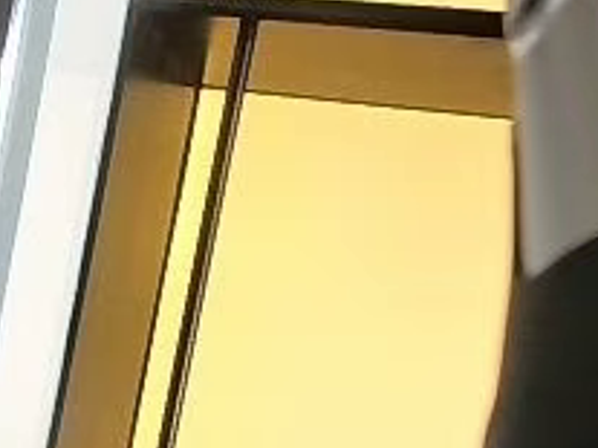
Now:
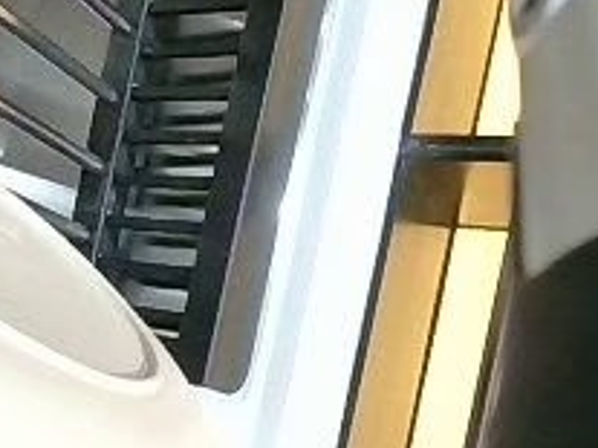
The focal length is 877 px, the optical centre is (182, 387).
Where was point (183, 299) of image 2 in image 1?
out of view
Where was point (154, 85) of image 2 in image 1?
out of view
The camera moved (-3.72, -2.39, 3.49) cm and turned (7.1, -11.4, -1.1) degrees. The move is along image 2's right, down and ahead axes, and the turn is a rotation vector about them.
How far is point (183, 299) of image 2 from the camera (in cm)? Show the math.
In image 1: out of view, so can't triangulate
Depth ≈ 36.9 cm
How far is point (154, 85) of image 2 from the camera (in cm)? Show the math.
In image 1: out of view, so can't triangulate
Depth ≈ 37.7 cm
